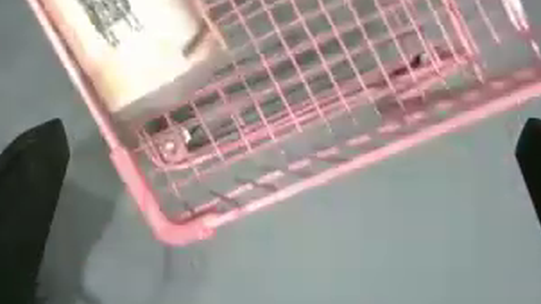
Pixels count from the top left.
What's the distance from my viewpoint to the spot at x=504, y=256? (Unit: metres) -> 1.189 metres.
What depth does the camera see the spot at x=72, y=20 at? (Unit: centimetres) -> 37.3 centimetres.
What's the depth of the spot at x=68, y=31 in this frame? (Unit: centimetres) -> 37.8 centimetres.
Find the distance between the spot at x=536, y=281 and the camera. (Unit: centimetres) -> 120.8 centimetres.
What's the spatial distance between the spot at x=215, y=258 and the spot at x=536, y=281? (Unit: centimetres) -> 65.2 centimetres.
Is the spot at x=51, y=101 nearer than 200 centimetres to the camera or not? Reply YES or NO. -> YES.
